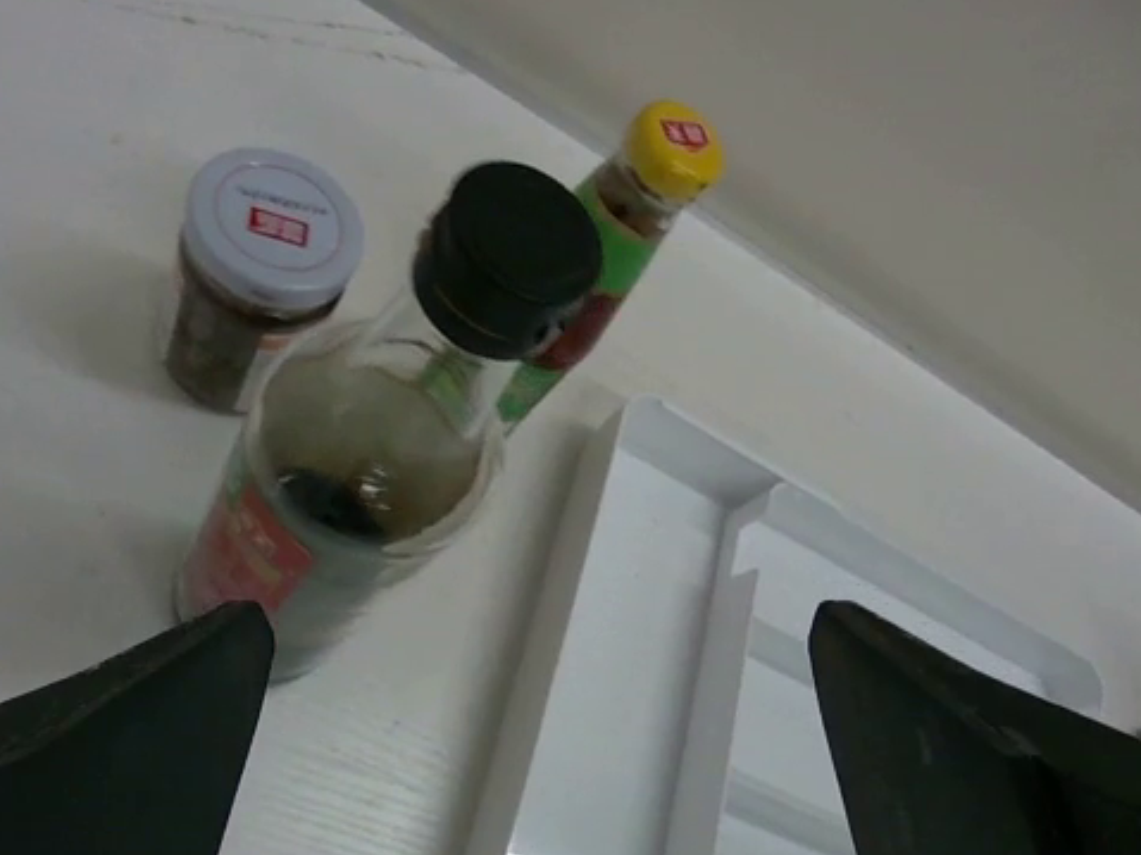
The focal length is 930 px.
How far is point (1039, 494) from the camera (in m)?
0.665
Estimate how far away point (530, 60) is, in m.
0.568
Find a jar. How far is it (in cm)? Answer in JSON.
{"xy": [267, 251], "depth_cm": 32.0}
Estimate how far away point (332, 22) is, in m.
0.503
